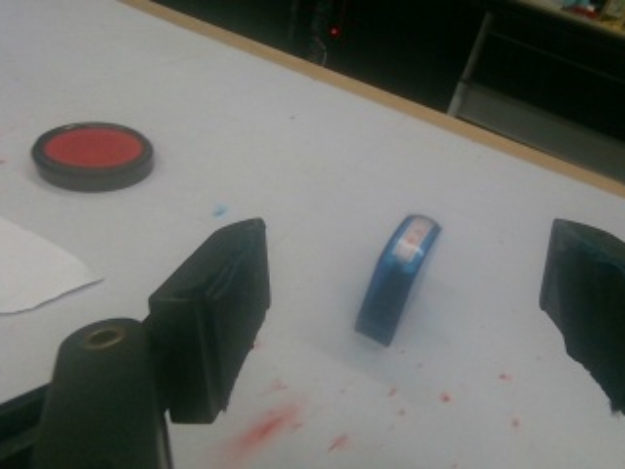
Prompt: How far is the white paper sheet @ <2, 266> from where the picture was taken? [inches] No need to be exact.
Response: It's roughly 8 inches from the lens.

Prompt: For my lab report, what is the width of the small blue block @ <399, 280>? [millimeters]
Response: Looks like 20 millimeters.

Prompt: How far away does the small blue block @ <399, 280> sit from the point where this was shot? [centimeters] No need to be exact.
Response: About 20 centimeters.

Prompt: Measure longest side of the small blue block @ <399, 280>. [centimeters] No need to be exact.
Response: Roughly 7 centimeters.

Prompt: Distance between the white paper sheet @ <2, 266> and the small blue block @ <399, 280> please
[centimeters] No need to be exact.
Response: They're about 20 centimeters apart.

